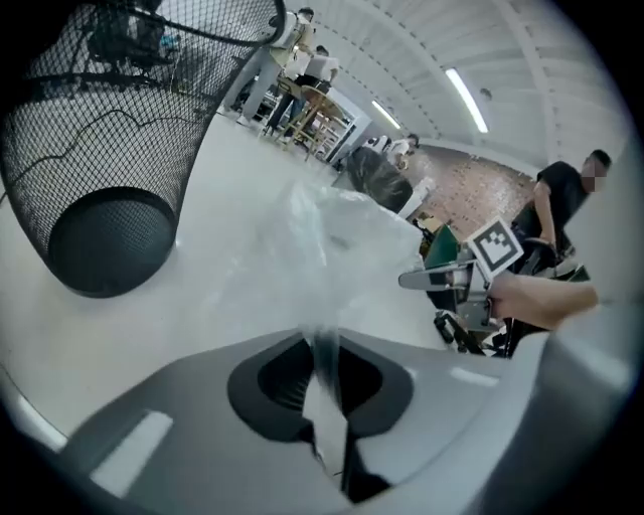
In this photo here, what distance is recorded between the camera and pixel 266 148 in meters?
0.99

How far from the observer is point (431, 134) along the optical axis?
295.1cm

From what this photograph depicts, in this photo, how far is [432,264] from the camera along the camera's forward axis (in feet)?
5.38

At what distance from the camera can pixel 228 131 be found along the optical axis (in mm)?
762

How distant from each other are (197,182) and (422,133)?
18.236 ft

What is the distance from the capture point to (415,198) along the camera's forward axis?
8.210 feet

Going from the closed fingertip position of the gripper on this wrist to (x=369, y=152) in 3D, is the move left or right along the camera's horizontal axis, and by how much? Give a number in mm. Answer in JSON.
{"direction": "right", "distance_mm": 138}

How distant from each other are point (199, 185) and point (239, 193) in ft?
0.34

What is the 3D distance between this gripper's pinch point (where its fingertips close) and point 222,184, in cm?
41.9

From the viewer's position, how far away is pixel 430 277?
0.643 feet

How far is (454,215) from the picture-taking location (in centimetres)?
203.2

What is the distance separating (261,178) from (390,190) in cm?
45.2

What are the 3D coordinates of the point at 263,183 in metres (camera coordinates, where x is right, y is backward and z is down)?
(-0.200, -0.492, -0.257)

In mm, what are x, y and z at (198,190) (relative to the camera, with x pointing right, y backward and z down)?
(-264, -265, -142)

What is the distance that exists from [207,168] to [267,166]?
1.250ft

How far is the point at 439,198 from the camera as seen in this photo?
93.18 inches

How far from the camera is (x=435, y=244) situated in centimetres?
165.2

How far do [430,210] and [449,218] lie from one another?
1.427 ft

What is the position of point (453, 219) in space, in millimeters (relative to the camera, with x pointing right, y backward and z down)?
(2237, -2026, -603)

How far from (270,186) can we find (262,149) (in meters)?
0.65
